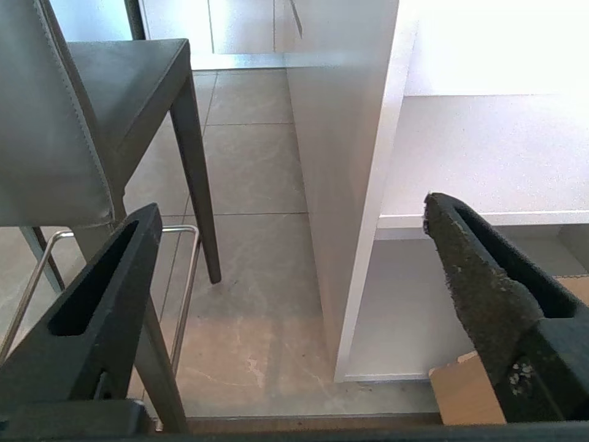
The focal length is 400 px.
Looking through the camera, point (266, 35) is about 189.3 centimeters away.
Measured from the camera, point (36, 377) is 6.3 centimeters away.
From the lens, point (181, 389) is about 72.3 centimeters away.
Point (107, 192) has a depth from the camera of 29.6 centimeters.
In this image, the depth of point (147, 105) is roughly 39.1 centimeters.
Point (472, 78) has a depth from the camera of 64.8 centimeters.
